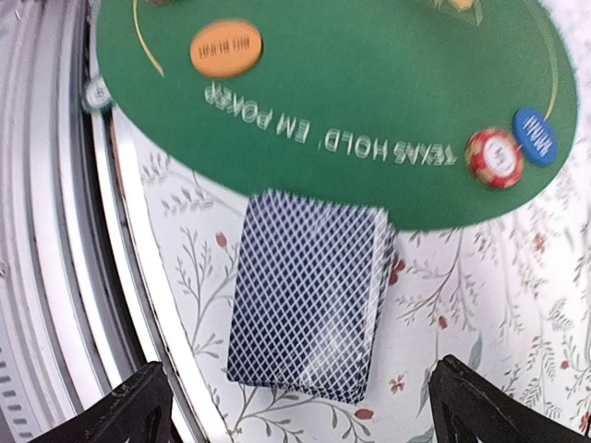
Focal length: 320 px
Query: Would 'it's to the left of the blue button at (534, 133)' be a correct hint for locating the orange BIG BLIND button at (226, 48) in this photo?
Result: Yes
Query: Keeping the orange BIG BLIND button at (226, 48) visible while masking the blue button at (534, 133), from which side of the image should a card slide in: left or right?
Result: Right
